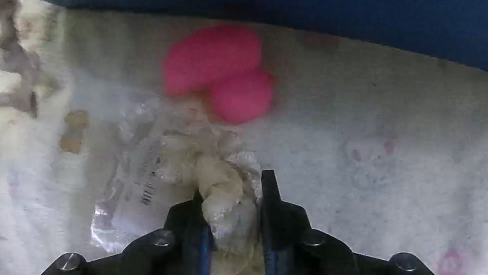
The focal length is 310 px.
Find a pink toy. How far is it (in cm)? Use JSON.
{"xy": [213, 54], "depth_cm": 12.7}
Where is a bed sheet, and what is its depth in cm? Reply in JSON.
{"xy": [415, 167], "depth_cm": 12.3}
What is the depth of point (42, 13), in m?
0.201
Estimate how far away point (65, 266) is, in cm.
6.4
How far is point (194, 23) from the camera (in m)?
0.164
